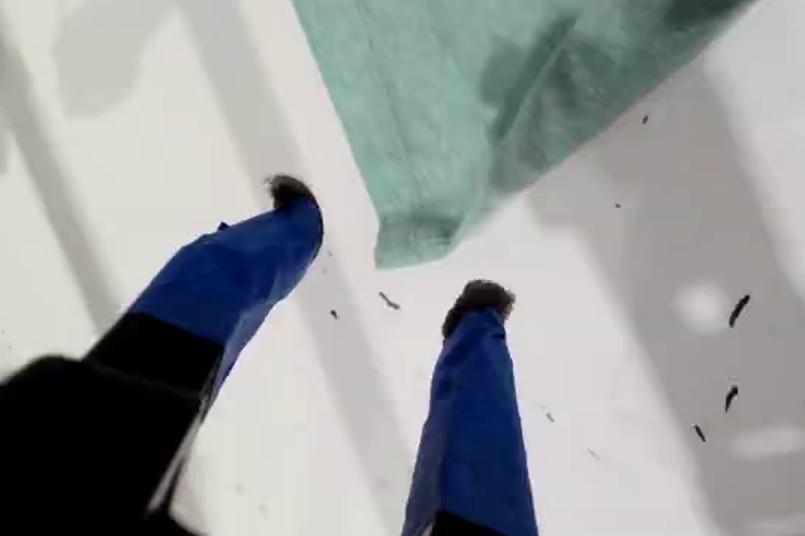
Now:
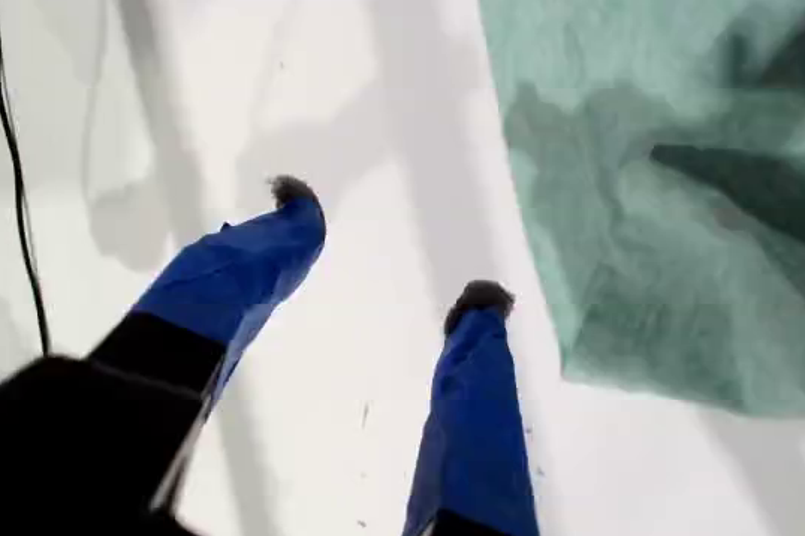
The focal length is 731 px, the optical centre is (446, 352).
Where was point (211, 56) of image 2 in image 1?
out of view
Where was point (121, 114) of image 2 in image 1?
out of view
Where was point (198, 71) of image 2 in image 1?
out of view
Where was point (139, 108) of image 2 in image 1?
out of view
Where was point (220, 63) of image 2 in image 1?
out of view
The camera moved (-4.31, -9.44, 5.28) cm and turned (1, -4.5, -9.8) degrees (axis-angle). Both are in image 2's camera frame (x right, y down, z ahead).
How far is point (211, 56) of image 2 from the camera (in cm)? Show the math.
In image 1: out of view, so can't triangulate
Depth by eye ≈ 30.8 cm
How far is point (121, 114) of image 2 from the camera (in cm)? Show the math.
In image 1: out of view, so can't triangulate
Depth by eye ≈ 36.1 cm
